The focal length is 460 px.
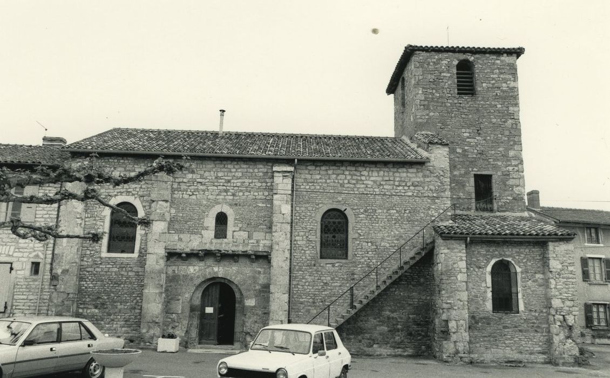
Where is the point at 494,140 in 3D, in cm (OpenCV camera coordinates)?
(754, -194, 1812)

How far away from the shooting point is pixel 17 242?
51.4ft

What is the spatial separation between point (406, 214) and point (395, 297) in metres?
2.91

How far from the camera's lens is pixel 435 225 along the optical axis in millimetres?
15281

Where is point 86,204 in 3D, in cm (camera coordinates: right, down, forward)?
(-778, 57, 1625)

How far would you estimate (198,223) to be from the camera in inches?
632

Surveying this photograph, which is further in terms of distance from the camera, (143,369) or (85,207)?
(85,207)

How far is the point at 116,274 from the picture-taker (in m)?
15.7

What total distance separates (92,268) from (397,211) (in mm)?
10846

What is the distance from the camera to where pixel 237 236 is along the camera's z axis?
52.3 ft

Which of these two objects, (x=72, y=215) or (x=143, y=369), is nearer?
(x=143, y=369)

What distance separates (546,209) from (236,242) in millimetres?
20901

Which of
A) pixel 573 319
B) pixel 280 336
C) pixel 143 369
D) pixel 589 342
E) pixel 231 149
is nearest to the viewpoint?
pixel 280 336

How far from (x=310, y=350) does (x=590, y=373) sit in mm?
9517

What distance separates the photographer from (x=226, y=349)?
597 inches

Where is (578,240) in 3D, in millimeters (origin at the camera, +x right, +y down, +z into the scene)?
(15073, 2842, 25156)

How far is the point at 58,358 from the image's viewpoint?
909 cm

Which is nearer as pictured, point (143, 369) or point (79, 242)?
point (143, 369)

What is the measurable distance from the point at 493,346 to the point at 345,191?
6857mm

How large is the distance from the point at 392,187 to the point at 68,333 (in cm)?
1110

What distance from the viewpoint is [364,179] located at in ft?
54.1

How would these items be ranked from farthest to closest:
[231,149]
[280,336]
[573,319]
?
[231,149], [573,319], [280,336]

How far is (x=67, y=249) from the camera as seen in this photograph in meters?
15.6
